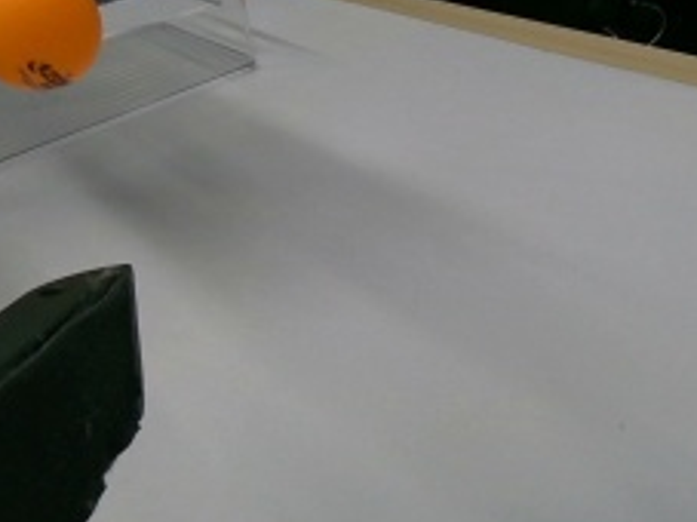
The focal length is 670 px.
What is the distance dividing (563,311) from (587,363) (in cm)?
2.6

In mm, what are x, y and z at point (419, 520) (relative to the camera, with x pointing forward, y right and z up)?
(187, 20, -72)

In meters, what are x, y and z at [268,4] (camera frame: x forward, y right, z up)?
(0.585, -0.069, 0.226)

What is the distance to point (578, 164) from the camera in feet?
1.052

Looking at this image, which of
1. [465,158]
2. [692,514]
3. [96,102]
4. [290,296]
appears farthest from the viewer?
[96,102]

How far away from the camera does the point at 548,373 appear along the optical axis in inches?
8.72

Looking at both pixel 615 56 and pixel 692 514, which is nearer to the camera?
pixel 692 514

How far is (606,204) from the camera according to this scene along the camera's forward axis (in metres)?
0.292

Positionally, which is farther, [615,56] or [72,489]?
[615,56]

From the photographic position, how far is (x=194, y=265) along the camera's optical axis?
294 millimetres

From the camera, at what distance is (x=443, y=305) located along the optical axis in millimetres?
254

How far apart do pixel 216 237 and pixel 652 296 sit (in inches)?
7.37

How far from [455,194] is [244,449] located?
15.8 cm

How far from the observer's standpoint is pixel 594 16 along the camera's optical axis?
1.433 m

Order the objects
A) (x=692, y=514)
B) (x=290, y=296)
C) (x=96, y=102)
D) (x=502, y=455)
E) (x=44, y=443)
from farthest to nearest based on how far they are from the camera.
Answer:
(x=96, y=102)
(x=290, y=296)
(x=502, y=455)
(x=692, y=514)
(x=44, y=443)

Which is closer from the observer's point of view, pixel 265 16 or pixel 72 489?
pixel 72 489

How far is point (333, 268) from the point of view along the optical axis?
0.281m

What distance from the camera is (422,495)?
0.193 meters

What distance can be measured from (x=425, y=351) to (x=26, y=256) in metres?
0.194

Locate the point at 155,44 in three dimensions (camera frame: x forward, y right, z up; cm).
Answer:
(52.8, -15.0, 17.0)

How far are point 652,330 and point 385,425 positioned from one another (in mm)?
101

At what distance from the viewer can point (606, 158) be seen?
0.323 meters

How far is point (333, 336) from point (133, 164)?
186mm
